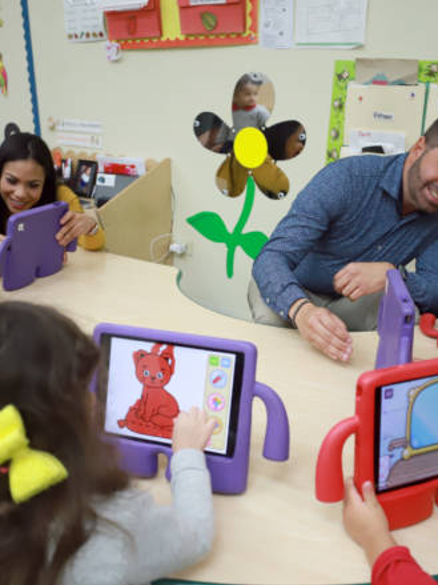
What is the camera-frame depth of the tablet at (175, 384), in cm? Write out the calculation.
Edge pixels: (100, 408), (286, 408)
Actual size across the view ≈ 29.8 cm
Size in the image = 286 − 100 = 186 px
Focal length ≈ 600 px
Depth = focal length × actual size / size in the image = 600 × 29.8 / 186 = 96.1 cm
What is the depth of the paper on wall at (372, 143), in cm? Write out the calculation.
Edge pixels: (346, 140), (406, 142)
Actual size across the view ≈ 23.1 cm
Size in the image = √((406 − 346)² + (142 − 140)²) = 60 px
Depth = focal length × actual size / size in the image = 600 × 23.1 / 60 = 231.0 cm
